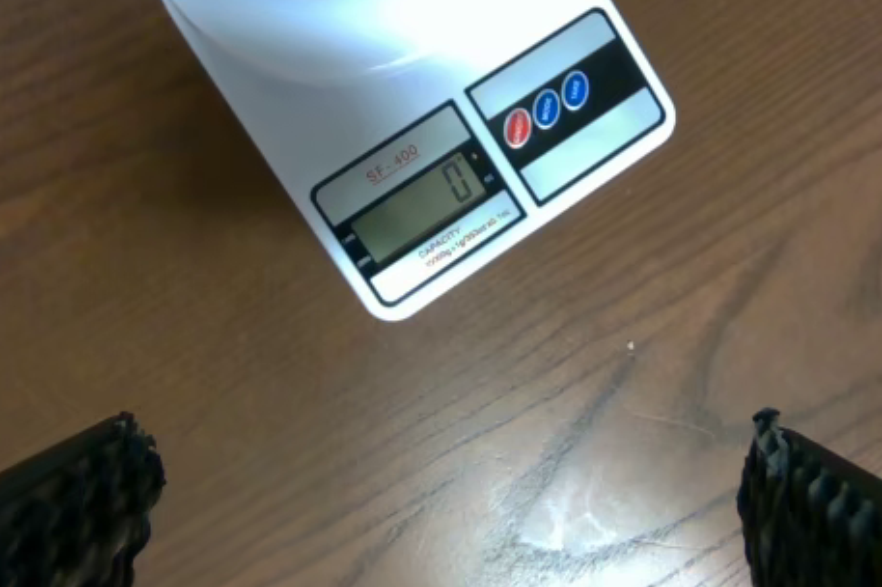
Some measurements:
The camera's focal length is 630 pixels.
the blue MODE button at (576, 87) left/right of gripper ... right
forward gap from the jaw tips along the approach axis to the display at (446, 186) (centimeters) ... 16.2
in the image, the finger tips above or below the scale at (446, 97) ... below
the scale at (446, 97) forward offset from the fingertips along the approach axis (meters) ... 0.177
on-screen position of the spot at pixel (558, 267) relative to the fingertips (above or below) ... above
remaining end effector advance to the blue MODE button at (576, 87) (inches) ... 7.3
